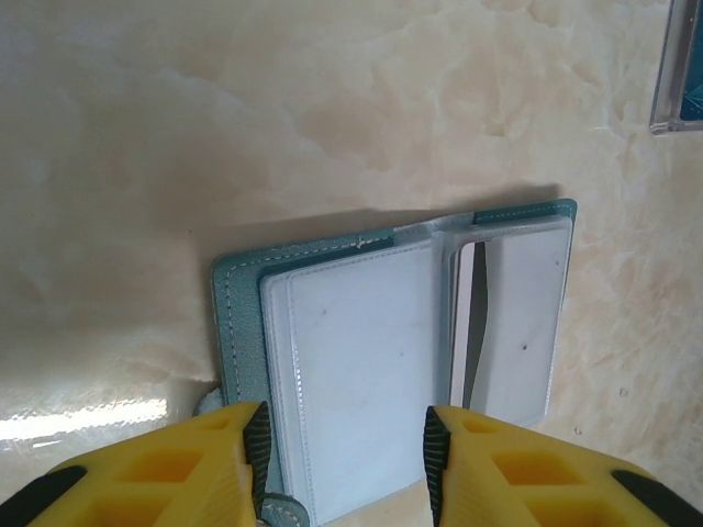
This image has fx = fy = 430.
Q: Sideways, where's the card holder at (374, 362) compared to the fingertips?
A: From here, 0.9 cm right.
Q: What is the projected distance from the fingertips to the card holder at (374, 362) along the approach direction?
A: Approx. 4.5 cm.
